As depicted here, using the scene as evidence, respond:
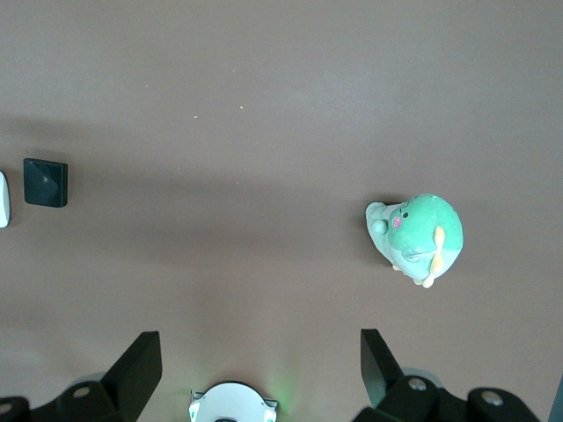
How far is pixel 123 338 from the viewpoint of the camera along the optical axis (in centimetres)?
71.0

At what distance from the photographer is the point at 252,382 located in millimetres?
724

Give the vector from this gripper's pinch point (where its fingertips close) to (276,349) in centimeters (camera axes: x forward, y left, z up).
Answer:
(54.0, 0.4, -22.5)

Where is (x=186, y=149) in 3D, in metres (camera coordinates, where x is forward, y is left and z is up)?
(0.614, 0.176, 0.114)

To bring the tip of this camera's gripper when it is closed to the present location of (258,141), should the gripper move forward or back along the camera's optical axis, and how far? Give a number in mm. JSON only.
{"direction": "forward", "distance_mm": 443}

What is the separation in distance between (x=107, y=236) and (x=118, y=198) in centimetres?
8.2

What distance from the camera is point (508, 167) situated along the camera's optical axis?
603 mm

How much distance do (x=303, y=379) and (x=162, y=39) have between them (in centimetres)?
70.9

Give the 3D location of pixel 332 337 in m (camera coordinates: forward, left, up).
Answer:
(0.693, -0.101, -0.255)

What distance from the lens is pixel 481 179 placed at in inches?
24.01

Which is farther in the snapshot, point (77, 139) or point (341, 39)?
point (77, 139)

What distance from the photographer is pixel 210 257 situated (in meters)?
0.661

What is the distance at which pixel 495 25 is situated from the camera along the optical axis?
1.808 ft

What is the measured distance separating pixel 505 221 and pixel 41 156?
0.868 metres

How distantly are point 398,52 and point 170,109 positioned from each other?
0.402 m

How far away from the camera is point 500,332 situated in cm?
67.9

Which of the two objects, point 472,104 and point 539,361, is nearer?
point 472,104

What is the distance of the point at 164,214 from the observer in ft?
2.111

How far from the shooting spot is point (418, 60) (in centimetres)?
56.7

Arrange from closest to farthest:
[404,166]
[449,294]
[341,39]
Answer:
1. [341,39]
2. [404,166]
3. [449,294]

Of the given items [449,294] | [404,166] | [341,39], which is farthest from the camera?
[449,294]

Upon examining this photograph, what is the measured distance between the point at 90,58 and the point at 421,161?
1.992 feet

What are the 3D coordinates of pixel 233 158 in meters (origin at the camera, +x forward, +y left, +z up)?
(0.615, 0.090, 0.097)

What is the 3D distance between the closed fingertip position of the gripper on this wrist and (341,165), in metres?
0.485

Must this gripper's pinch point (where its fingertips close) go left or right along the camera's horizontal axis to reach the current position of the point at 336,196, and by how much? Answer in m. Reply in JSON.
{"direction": "right", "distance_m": 0.108}

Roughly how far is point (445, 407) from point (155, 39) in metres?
0.646
